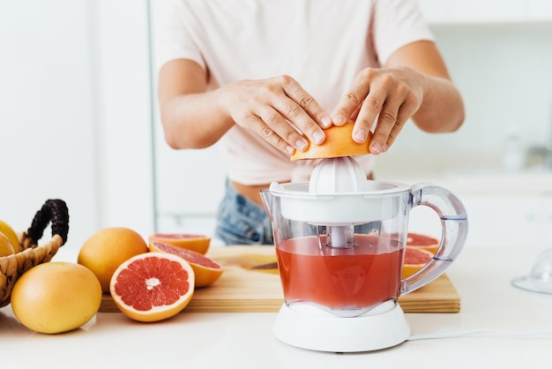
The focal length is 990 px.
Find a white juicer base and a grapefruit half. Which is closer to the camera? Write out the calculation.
White juicer base: pixel (341, 330), depth ~ 107.5 cm
Grapefruit half: pixel (152, 286), depth ~ 119.2 cm
Depths: 107.5 < 119.2
Closer: white juicer base
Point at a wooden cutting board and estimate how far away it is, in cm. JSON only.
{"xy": [269, 291], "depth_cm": 125.1}
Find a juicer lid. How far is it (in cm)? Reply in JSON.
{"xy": [339, 195], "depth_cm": 106.1}
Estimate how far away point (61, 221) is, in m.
1.232
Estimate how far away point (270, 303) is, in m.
1.220
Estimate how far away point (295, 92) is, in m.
1.158
